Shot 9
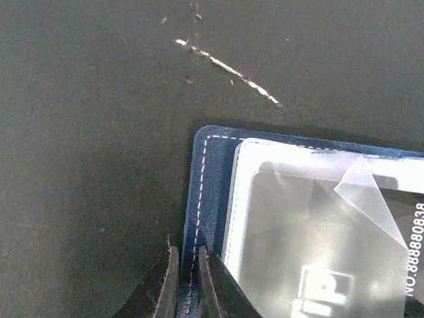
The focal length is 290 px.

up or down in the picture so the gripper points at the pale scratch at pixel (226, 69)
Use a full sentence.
It has to go up to point at the pale scratch at pixel (226, 69).
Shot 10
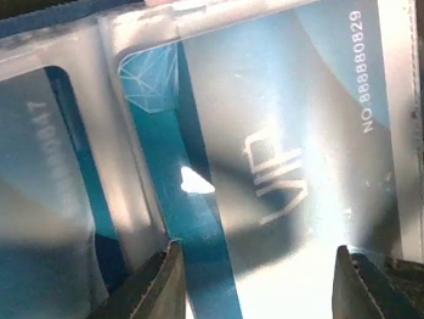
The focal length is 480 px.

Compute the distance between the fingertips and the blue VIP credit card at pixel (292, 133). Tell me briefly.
approx 3.0 cm
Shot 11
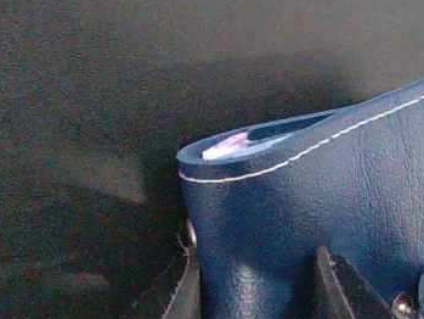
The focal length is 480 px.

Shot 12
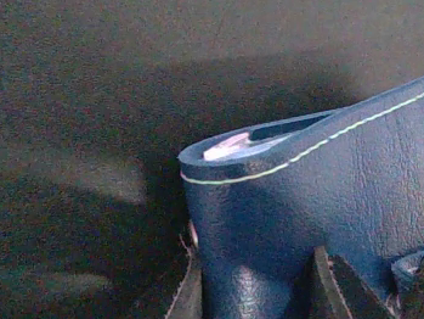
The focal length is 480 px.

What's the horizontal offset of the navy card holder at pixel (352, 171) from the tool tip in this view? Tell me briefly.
Looks like 1.8 cm right.
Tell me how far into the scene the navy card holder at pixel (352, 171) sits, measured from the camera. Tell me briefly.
Approximately 9.2 cm.
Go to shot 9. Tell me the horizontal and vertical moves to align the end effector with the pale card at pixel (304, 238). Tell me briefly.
That's 4.0 cm right and 0.5 cm up.
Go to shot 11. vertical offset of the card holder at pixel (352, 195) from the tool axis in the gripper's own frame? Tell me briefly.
Nudge it 1.7 cm up.
